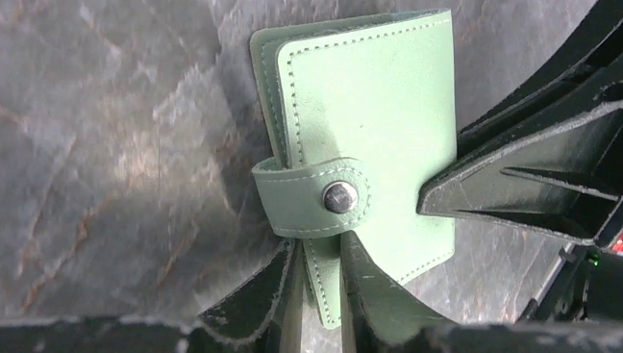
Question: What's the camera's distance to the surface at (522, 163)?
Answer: 164 millimeters

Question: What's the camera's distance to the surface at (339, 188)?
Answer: 115 millimeters

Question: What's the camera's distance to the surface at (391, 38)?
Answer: 130 millimeters

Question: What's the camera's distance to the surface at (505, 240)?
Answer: 268 millimeters

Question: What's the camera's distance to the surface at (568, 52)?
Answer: 169 millimeters

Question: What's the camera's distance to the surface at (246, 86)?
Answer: 135 millimeters

